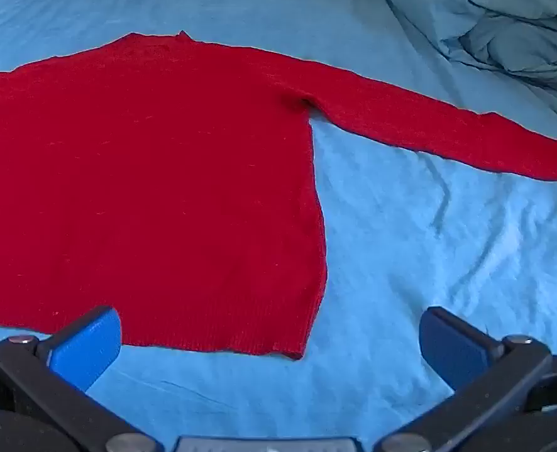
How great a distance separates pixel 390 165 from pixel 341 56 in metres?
0.269

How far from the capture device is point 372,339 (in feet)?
1.153

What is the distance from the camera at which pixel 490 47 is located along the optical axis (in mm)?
678

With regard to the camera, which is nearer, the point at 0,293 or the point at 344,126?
the point at 0,293

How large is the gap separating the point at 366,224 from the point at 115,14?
0.692 m

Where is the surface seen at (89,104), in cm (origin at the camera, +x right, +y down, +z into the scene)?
(-24.9, -16.0, 56.4)

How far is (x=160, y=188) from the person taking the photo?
1.486 feet

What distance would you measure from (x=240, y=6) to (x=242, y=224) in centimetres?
60.4

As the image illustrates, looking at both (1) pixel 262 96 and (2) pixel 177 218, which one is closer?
(2) pixel 177 218

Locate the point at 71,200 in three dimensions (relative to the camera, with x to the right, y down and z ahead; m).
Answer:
(-0.207, -0.025, 0.434)

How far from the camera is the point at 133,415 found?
295mm

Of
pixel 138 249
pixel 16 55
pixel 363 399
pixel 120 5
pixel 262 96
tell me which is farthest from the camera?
pixel 120 5

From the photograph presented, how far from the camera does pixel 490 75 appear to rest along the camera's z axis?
674mm

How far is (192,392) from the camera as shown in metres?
0.312

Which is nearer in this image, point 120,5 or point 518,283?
point 518,283

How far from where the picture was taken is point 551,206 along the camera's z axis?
0.473m

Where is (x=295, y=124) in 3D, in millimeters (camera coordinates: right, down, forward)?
(21, -121, 545)

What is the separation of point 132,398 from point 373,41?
26.30 inches

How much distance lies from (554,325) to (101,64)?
2.239 feet

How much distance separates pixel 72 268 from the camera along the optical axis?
0.376 metres

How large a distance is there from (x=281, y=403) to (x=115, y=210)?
24.1cm

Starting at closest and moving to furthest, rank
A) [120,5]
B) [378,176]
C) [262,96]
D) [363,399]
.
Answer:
[363,399]
[378,176]
[262,96]
[120,5]

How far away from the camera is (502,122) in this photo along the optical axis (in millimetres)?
580
